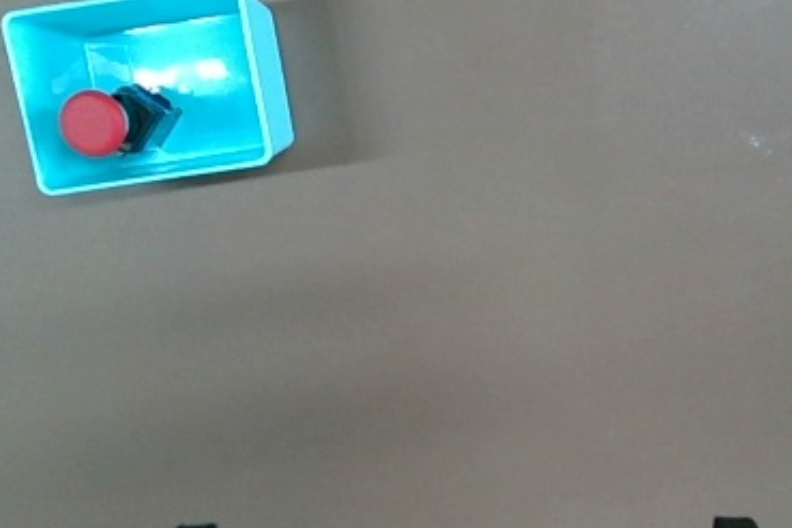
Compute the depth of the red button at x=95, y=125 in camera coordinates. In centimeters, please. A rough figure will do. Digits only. 48
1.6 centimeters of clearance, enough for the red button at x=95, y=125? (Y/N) N.
